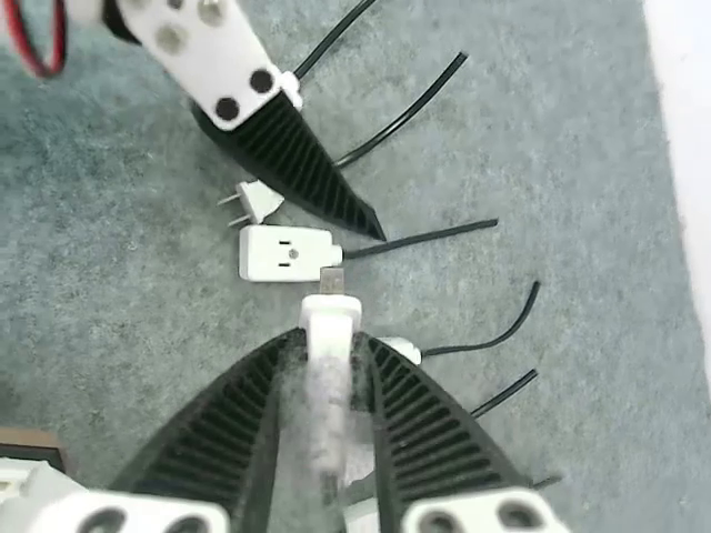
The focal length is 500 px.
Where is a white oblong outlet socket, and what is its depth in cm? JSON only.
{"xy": [283, 253], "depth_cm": 27.3}
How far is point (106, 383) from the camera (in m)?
0.254
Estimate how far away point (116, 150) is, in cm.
25.7
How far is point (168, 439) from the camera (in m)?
0.090
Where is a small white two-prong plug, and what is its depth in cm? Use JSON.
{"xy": [330, 322], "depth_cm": 12.4}
